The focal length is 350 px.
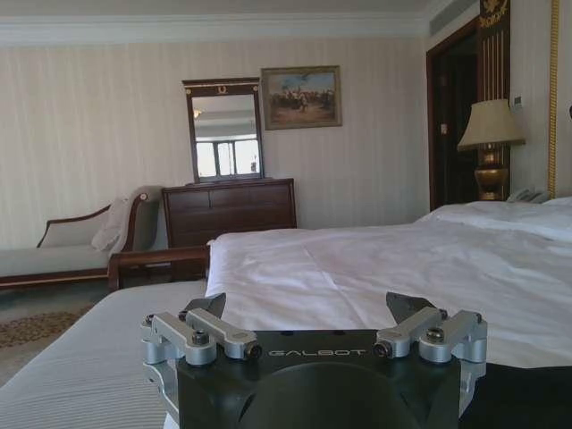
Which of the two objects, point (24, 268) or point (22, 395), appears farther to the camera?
point (24, 268)

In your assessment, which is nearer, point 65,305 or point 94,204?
point 65,305

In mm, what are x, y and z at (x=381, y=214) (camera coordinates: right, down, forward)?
(1006, -46, 3805)

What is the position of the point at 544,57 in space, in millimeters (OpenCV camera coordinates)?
(1684, -1061, 2296)

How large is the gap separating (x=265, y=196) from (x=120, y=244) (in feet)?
4.126

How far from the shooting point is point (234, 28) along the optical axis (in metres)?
3.425

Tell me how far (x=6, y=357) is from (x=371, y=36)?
13.005 feet

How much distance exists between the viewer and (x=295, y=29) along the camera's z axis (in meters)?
3.512

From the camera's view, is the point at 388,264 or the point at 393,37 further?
the point at 393,37

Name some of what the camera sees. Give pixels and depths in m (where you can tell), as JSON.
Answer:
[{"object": "dark dresser", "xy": [231, 210], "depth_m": 3.114}, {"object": "black T-shirt", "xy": [523, 393]}]

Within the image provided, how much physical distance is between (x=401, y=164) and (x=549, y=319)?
338.2cm

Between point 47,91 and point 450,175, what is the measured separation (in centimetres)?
402.1

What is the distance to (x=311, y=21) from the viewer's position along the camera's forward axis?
3.505 m

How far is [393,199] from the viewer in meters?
3.812

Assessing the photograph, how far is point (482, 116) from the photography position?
243.9cm

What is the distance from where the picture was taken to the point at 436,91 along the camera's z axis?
11.899 feet

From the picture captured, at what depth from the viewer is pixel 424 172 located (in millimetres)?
3832

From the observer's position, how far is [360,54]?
3622mm
